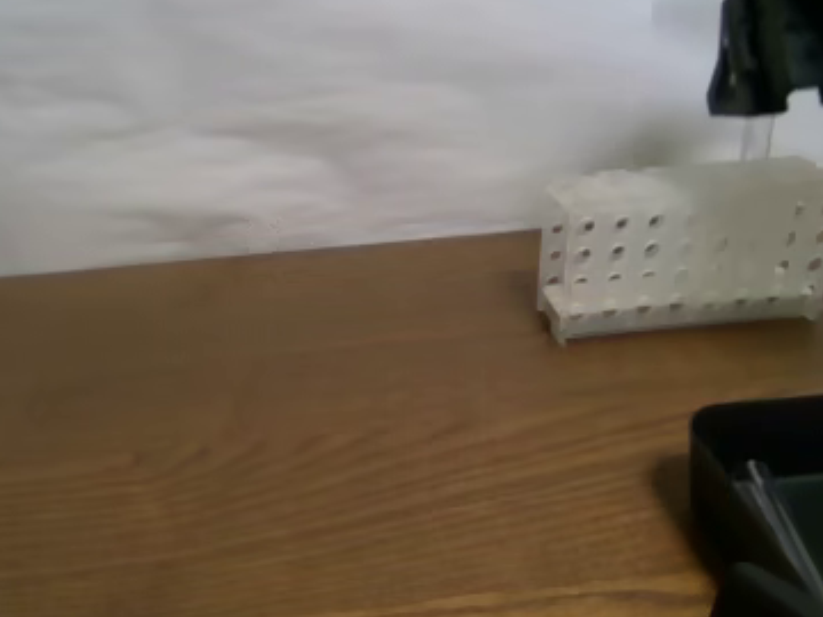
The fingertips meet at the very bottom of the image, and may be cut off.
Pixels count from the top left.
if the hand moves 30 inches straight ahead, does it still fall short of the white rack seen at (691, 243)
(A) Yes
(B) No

B

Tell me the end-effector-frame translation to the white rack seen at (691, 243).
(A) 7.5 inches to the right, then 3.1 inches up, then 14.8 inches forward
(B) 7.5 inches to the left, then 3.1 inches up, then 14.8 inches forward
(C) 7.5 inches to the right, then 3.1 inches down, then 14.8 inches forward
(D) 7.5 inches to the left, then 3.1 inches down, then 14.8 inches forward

C

